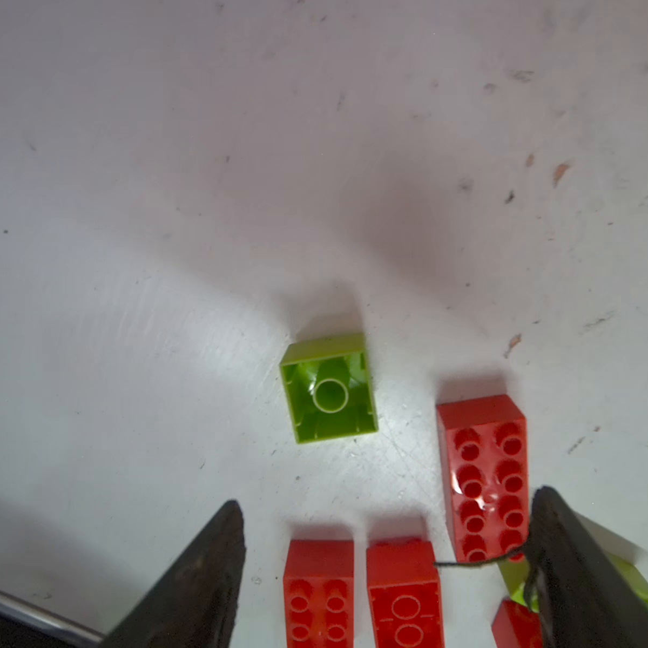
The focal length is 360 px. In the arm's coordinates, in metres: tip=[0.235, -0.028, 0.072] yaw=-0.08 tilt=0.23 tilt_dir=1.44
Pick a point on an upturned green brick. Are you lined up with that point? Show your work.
Upturned green brick: pixel (329, 389)
Spot straight below the gripper: (351, 432)
Error right in the image ≈ -0.008 m
Error up in the image ≈ 0.015 m
Image right, in the arm's axes = (cos(yaw), sin(yaw)) = (cos(-0.08), sin(-0.08)) = (0.997, -0.080)
Image up, in the arm's axes = (-sin(yaw), cos(yaw)) = (0.080, 0.997)
Move = error right × image right + error up × image up = -0.008 × (0.997, -0.080) + 0.015 × (0.080, 0.997) = (-0.007, 0.016) m
New position = tip + move = (0.235, -0.028) + (-0.007, 0.016) = (0.228, -0.012) m
Length of the move = √((-0.007)² + 0.016²) = 0.017 m
Lined up (within 0.02 m)? 0.017 < 0.02, so yes
